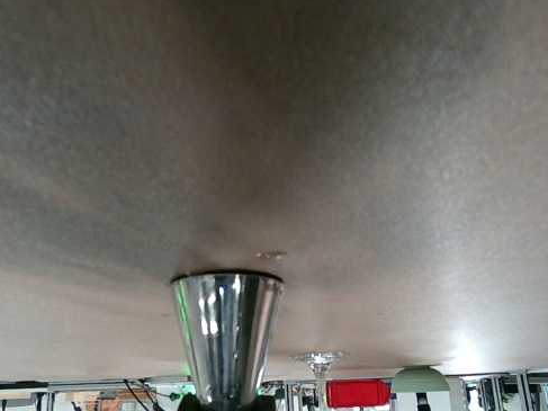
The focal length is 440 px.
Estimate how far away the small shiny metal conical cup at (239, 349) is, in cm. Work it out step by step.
Physical size ≈ 4.4 cm
Edge pixels: (225, 273), (249, 404)
Apparent size = sqrt((249 - 225)^2 + (404 - 273)^2) = 133 px
Depth = focal length * physical size / apparent size = 440 * 4.4 / 133 = 14.6 cm
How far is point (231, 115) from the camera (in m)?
0.060
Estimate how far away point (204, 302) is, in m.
0.138
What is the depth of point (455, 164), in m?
0.076
